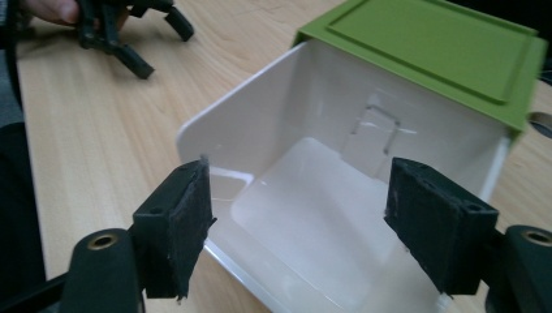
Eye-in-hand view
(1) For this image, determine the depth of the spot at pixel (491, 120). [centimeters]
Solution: approximately 17.8 cm
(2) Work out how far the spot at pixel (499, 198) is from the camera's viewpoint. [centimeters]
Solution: approximately 26.8 cm
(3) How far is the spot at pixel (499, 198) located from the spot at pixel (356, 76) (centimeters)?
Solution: approximately 18.8 cm
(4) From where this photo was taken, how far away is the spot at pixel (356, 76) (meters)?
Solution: approximately 0.224 m
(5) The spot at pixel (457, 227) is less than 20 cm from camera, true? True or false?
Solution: true
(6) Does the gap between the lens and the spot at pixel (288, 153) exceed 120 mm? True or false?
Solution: true
